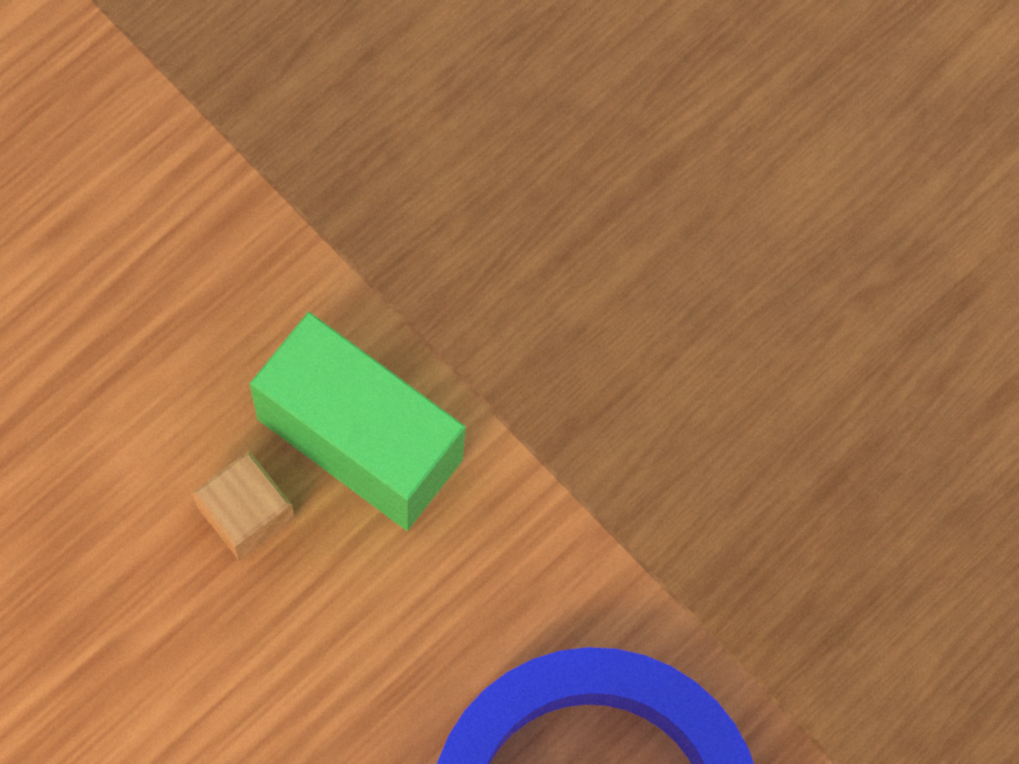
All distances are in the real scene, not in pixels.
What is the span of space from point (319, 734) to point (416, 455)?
0.326 ft

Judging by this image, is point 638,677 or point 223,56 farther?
point 223,56

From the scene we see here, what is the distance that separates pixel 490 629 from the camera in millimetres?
816

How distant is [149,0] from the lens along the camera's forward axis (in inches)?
61.26

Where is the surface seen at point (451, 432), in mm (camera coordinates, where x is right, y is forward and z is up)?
(-19, 787, -16)

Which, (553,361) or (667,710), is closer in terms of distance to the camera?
(667,710)

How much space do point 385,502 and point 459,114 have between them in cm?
76.5

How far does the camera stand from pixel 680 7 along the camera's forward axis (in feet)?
5.150

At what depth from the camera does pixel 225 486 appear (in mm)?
802

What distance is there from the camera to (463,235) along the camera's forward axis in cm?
152.1

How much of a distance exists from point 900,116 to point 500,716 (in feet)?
2.806

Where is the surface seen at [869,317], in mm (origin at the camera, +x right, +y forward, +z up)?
(222, 1516, 40)

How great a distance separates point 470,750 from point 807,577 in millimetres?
714

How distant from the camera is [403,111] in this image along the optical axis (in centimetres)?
154.2

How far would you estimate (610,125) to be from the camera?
1.545 meters

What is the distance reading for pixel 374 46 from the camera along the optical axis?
155.4 cm

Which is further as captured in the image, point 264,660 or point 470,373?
point 470,373
